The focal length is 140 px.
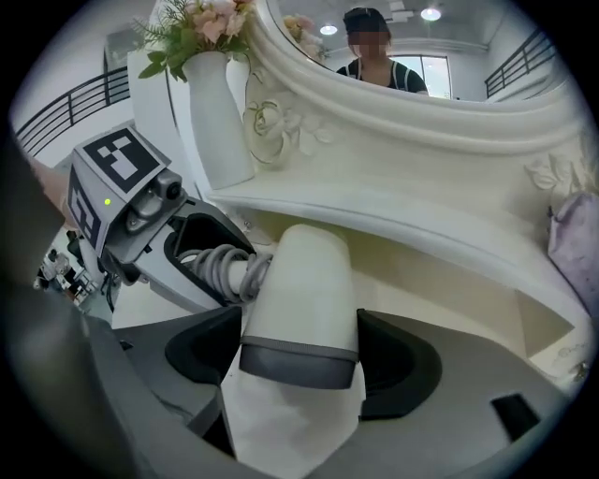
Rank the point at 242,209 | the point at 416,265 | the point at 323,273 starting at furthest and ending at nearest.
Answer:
the point at 242,209 > the point at 416,265 > the point at 323,273

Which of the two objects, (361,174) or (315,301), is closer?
(315,301)

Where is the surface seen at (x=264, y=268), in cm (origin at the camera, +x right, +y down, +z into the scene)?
(-2.9, 2.5, 11.1)

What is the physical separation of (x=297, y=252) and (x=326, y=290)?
0.114ft

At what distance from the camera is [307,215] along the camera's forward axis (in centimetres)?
11.5

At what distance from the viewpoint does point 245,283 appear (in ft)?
0.356

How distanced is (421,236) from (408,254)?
12.0 cm

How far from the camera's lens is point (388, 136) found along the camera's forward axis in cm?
11.8

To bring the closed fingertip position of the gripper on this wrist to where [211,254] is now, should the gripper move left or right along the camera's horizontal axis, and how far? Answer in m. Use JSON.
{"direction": "left", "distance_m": 0.081}

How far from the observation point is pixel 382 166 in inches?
5.63

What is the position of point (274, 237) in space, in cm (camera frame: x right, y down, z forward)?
(-3.9, -0.2, 21.2)

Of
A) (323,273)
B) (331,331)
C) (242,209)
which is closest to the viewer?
(331,331)

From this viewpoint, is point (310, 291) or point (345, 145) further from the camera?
point (345, 145)

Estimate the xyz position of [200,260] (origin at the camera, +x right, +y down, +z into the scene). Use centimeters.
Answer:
(-9.9, 2.2, 12.3)

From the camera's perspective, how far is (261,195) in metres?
0.153

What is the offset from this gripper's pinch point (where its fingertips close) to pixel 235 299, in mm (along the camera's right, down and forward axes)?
(-58, 8, 21)

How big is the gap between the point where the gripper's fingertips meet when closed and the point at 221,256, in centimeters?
8.5

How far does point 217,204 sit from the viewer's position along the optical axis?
0.217 metres

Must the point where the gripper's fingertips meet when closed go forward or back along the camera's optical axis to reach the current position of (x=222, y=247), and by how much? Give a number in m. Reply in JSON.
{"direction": "forward", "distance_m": 0.025}

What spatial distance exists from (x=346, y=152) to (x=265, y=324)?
0.200m

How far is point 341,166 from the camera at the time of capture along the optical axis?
177 mm

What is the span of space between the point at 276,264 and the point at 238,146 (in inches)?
8.31

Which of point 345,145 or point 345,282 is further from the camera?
point 345,145

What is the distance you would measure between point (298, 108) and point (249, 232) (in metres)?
0.204

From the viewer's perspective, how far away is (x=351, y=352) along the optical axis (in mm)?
62

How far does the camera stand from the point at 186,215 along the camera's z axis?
0.125 metres

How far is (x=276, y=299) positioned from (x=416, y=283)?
155 millimetres
